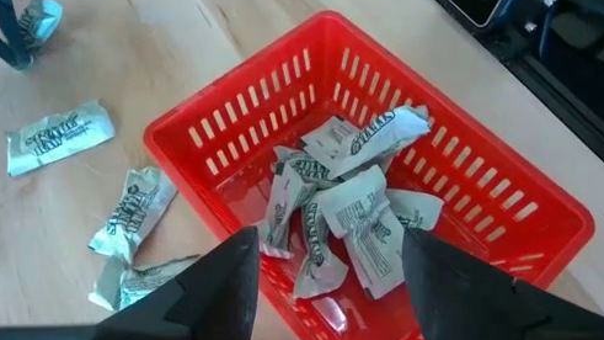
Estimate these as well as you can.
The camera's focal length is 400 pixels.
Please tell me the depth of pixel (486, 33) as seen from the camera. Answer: 254 millimeters
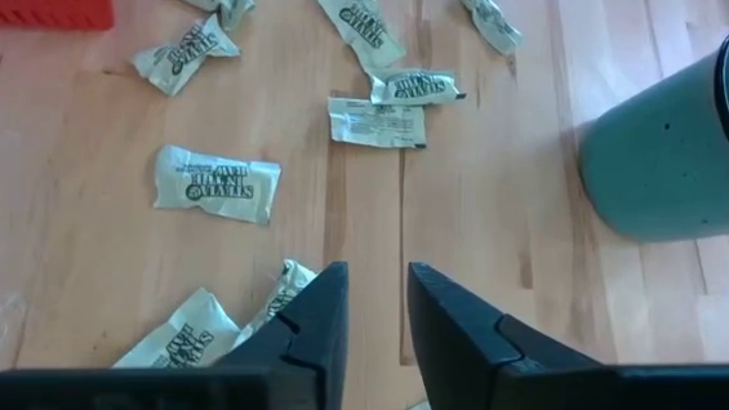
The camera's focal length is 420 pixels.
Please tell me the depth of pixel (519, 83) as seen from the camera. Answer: 295 millimeters
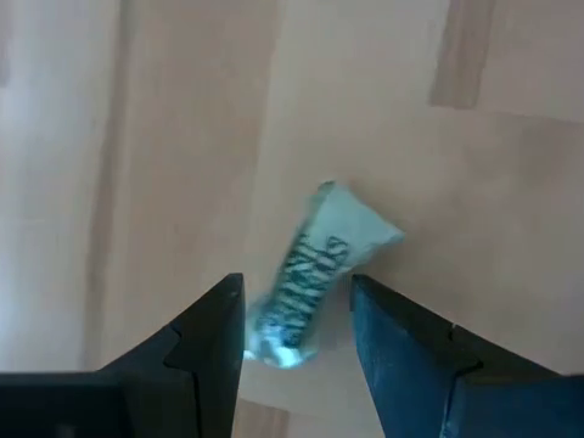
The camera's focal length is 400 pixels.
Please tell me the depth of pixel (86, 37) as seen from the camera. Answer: 118 millimeters
